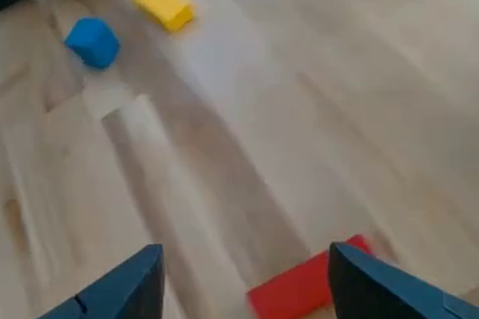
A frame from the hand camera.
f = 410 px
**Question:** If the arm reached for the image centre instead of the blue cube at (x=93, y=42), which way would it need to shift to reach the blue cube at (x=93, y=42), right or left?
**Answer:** Left.

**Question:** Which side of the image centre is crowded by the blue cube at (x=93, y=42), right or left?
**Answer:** Left.

